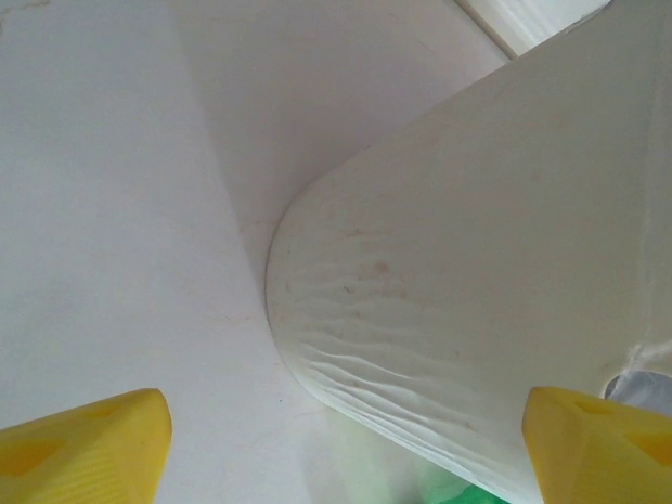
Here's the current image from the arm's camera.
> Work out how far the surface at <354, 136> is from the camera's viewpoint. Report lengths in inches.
15.1
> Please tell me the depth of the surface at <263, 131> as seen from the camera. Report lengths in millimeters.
334
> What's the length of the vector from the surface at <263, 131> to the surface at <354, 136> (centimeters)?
8.8
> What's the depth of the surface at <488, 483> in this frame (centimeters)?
17.3
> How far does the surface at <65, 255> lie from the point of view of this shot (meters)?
0.255
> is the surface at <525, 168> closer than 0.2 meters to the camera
yes
